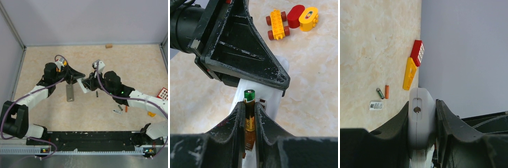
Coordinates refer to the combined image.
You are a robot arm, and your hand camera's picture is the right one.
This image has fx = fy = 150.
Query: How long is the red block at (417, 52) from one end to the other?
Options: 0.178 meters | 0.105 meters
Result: 0.105 meters
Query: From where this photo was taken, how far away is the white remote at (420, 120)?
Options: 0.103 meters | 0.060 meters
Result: 0.103 meters
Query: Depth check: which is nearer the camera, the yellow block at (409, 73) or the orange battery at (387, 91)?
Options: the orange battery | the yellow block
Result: the orange battery
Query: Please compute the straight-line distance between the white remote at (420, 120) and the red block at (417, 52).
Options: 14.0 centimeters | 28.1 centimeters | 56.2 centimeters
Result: 56.2 centimeters
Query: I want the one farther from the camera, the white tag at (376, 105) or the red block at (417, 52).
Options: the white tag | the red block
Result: the red block
